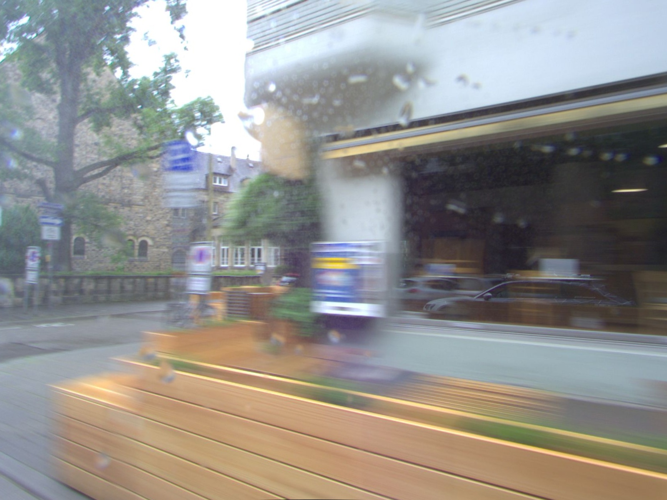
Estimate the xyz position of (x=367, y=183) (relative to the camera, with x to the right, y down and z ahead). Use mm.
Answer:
(492, -954, 6155)

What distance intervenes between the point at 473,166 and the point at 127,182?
3155 cm

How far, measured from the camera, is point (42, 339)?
839 centimetres

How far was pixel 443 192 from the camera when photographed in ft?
39.6

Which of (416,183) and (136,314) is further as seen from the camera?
(136,314)

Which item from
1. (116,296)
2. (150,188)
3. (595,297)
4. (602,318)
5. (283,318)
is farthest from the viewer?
(150,188)

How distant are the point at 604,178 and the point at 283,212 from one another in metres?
8.39

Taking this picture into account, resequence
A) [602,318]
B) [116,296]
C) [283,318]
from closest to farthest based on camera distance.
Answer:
[283,318] → [602,318] → [116,296]

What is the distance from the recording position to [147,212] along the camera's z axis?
112 ft

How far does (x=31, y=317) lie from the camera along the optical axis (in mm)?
12251

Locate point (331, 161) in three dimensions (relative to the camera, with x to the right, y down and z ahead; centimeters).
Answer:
(-4, -134, 645)

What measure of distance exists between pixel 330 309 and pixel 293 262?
8.18 ft

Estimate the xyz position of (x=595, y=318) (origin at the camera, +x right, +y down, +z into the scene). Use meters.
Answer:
(4.50, 1.15, 7.32)

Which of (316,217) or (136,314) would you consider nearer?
(316,217)

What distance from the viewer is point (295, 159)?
6302mm

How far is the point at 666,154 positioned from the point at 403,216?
6.17m

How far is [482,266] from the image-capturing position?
48.6 feet

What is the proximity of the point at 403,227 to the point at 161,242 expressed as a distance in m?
32.6

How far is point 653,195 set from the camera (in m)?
9.88

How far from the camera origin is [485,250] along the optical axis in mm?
15014

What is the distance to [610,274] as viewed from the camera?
7.42 m

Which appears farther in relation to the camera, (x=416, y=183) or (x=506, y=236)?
(x=506, y=236)

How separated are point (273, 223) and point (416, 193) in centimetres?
684
